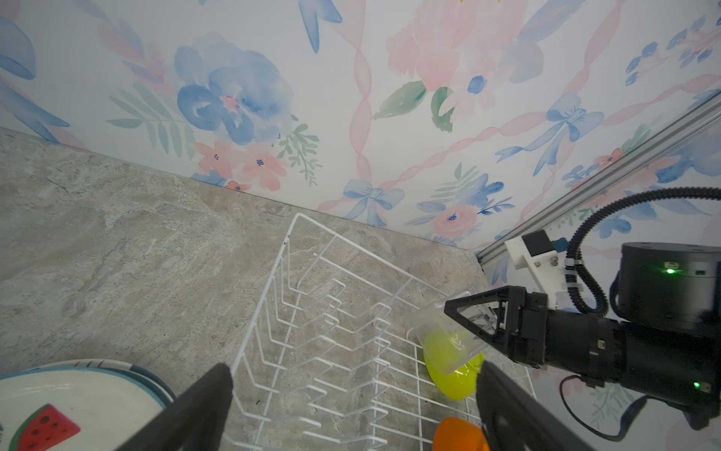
(1) To slide the fruit-printed plate at x=66, y=409 toward the centre of the photo, which side of it should you push on, left or right?
(1) left
(2) right
Solution: 1
(2) Pushing the fruit-printed plate at x=66, y=409 rightward: does that bring it nearer the image centre?
(1) no
(2) yes
Solution: 2
